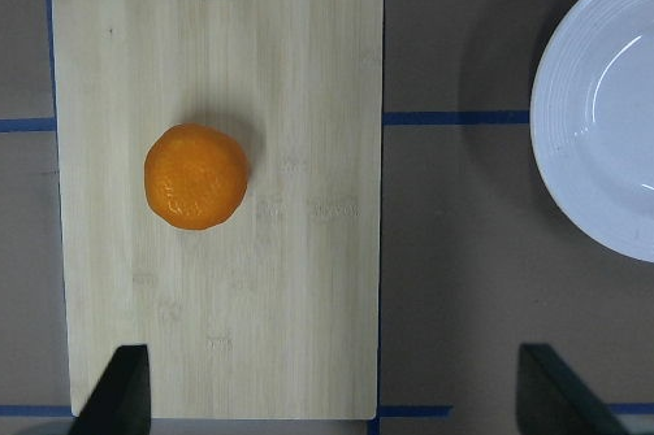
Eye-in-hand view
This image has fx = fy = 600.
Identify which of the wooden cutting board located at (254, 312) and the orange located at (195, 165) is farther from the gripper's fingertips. wooden cutting board
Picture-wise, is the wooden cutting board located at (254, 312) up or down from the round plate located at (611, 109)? down
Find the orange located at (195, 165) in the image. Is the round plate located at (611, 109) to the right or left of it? right
